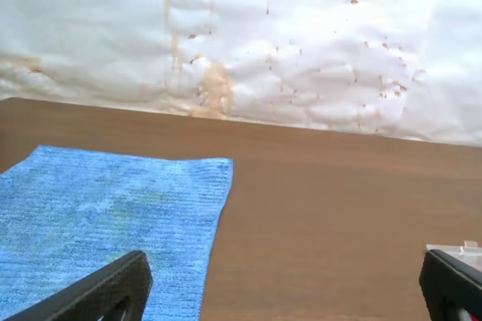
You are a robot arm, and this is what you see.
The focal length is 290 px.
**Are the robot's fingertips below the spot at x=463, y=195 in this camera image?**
yes

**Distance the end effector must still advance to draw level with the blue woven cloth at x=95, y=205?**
~20.3 cm

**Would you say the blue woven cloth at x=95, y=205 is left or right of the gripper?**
left

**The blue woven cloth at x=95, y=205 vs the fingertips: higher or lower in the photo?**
higher

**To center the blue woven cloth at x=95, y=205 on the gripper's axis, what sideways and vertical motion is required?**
left 23.7 cm, down 12.9 cm

